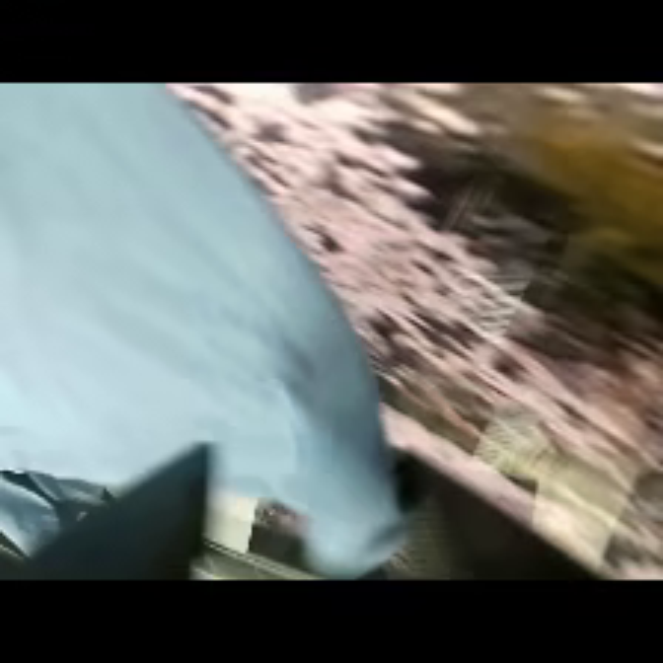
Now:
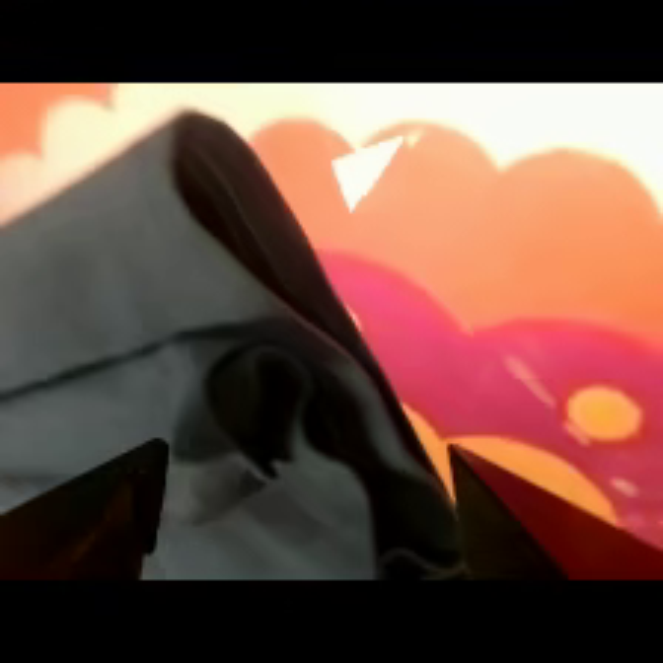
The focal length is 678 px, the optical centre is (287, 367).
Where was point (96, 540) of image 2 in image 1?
on the gripper
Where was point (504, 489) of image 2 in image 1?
on the gripper
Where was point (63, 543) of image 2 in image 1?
on the gripper
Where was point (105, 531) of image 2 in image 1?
on the gripper
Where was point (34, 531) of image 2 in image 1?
on the gripper
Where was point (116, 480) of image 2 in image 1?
on the gripper
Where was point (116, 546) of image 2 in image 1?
on the gripper
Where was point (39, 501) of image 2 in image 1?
on the gripper
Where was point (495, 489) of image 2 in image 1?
on the gripper
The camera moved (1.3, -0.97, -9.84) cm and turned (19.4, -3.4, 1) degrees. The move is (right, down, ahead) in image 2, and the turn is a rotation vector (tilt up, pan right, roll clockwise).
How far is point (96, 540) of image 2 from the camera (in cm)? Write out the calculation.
Match in image 1: it moves with the camera, so can't triangulate
Estimated depth ≈ 12.4 cm
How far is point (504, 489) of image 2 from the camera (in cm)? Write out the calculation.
Match in image 1: it moves with the camera, so can't triangulate
Estimated depth ≈ 13.7 cm
